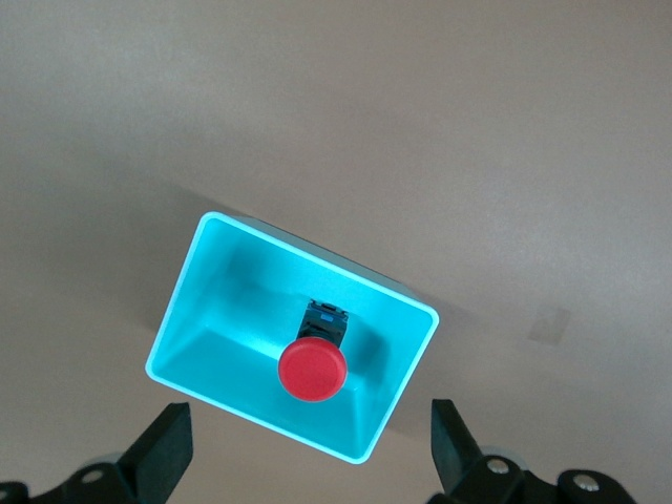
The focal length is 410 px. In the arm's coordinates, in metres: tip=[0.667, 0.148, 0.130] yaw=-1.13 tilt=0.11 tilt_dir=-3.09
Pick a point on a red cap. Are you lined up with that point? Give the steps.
Red cap: pixel (312, 370)
Going straight down, the gripper lands at: (325, 346)
Error right in the image ≈ -0.008 m
Error up in the image ≈ -0.013 m
Image right, in the arm's axes = (cos(yaw), sin(yaw)) = (cos(-1.13), sin(-1.13)) = (0.427, -0.904)
Image up, in the arm's axes = (-sin(yaw), cos(yaw)) = (0.904, 0.427)
Move = error right × image right + error up × image up = -0.008 × (0.427, -0.904) + (-0.013) × (0.904, 0.427) = (-0.015, 0.002) m
New position = tip + move = (0.667, 0.148) + (-0.015, 0.002) = (0.652, 0.150) m
Length of the move = √((-0.015)² + 0.002²) = 0.015 m
Lined up (within 0.02 m)? 0.015 < 0.02, so yes
